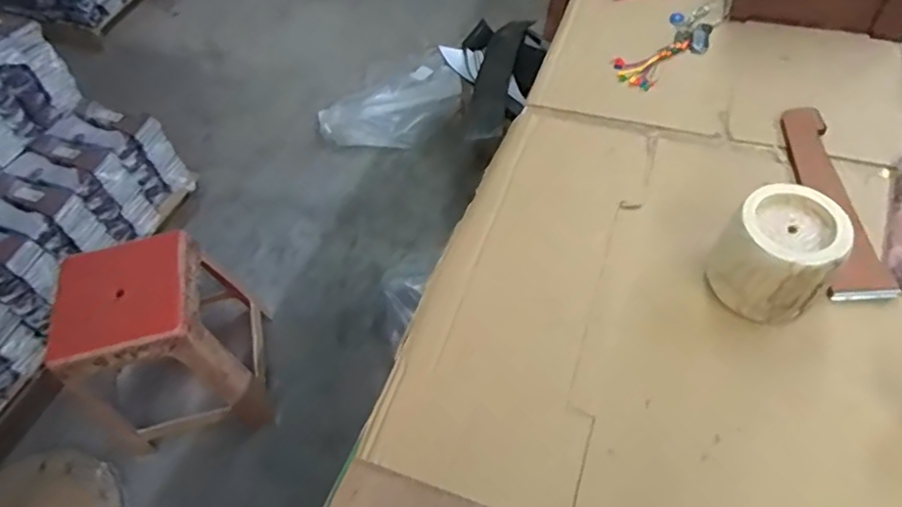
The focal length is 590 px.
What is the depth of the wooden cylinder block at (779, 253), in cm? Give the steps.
Opposite edges: (824, 194), (732, 311)
True size ≈ 18.8 cm
Size in pixels = sqrt((824 - 732)^2 + (311 - 194)^2) = 149 px
Depth = focal length * true size / size in pixels = 590 * 18.8 / 149 = 74.4 cm
